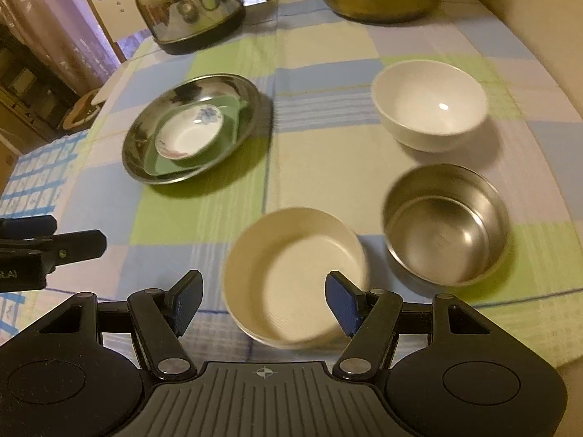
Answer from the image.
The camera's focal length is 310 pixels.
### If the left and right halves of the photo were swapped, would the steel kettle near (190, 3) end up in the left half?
no

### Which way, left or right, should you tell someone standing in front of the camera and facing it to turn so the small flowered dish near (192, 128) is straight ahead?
right

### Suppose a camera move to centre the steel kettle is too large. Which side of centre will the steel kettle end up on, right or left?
right

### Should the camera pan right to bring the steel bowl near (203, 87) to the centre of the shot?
no

